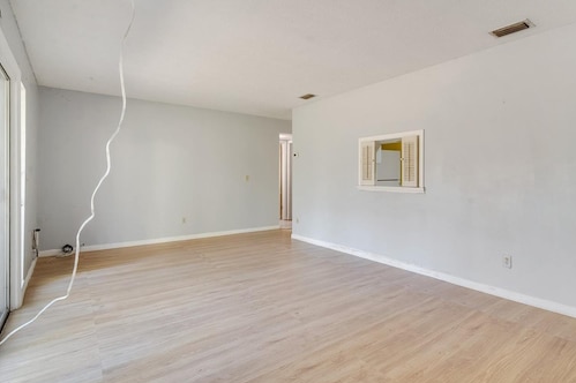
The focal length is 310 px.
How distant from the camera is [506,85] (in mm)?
2926

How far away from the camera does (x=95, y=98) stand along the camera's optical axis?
5303mm

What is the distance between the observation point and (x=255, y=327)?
2550mm

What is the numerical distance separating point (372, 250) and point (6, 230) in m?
4.01

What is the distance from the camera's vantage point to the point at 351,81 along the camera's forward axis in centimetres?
429

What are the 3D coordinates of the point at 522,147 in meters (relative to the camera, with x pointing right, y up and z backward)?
(2.29, 0.44, -2.83)

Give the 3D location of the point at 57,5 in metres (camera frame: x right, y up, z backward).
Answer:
(-1.81, 1.48, -2.58)

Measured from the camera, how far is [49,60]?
3823 mm

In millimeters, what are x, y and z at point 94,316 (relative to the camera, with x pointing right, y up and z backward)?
(-1636, -1063, -2844)

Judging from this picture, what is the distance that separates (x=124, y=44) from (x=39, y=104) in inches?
104

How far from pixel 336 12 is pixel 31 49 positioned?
327 centimetres

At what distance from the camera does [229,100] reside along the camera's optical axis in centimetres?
561

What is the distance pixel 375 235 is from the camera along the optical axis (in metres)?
4.44

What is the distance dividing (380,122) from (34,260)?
16.6 feet

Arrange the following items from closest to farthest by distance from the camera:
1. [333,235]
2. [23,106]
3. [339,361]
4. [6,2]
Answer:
[339,361] → [6,2] → [23,106] → [333,235]

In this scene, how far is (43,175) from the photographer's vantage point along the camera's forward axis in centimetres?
503

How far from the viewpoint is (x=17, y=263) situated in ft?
9.85

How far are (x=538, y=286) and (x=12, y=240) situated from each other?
4.74 metres

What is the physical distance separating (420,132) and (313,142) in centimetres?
225

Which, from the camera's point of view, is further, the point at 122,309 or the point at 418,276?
the point at 418,276

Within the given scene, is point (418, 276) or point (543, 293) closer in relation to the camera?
point (543, 293)

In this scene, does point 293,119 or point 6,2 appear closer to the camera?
point 6,2

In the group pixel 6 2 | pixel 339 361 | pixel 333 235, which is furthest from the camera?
pixel 333 235
